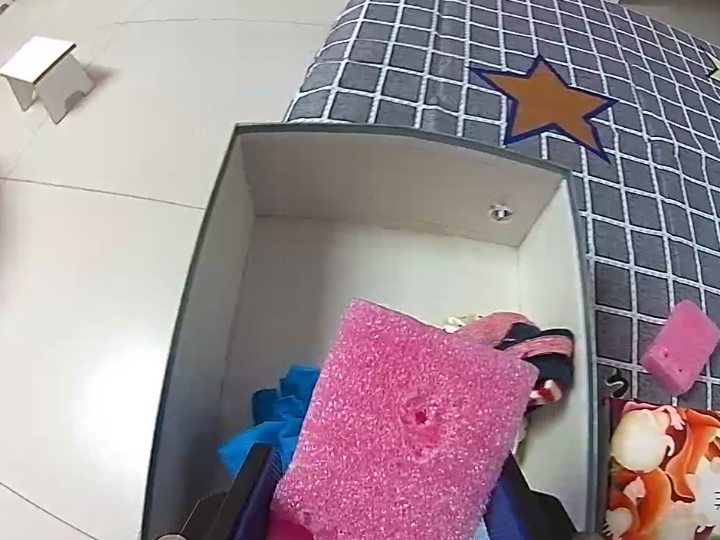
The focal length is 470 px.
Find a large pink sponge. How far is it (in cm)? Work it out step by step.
Pixel: (412, 420)
Opposite edges: (301, 432), (486, 501)
Span in pixels = √((486 − 301)² + (501 − 432)²) = 197 px
True span ≈ 4.5 cm
Depth = focal length × true span / span in pixels = 470 × 4.5 / 197 = 10.7 cm
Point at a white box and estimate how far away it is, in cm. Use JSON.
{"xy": [319, 215], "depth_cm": 31.6}
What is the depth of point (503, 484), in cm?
10.0
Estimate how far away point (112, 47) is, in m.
1.15
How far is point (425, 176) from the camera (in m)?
0.27
